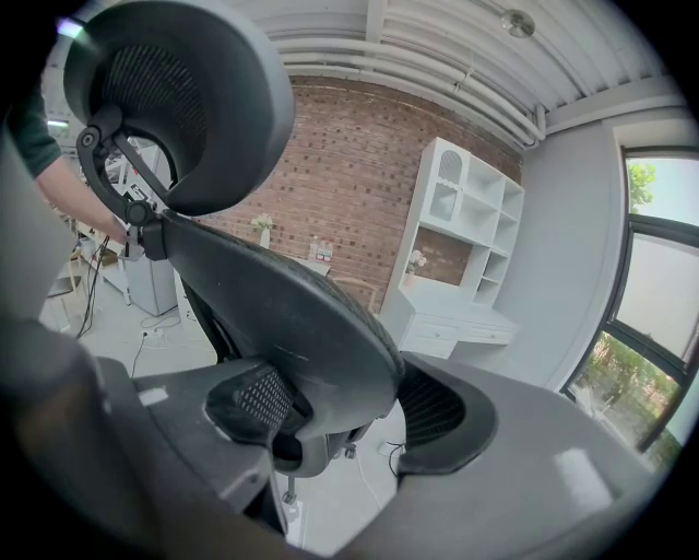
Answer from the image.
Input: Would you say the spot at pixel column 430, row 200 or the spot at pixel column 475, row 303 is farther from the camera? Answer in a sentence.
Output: My answer is the spot at pixel column 475, row 303.
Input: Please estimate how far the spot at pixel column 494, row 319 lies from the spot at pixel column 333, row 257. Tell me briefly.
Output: 1.45 m
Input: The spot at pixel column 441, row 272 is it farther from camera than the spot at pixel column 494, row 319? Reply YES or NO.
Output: YES
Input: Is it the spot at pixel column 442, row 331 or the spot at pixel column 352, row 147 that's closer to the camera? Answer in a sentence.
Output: The spot at pixel column 442, row 331 is the nearer one.
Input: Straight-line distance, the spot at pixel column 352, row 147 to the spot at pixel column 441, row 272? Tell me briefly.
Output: Estimated: 1.43 m.
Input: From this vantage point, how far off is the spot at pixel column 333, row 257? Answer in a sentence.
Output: The depth is 1.48 m.
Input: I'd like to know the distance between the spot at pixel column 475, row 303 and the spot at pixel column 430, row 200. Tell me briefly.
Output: Somewhere around 0.99 m.
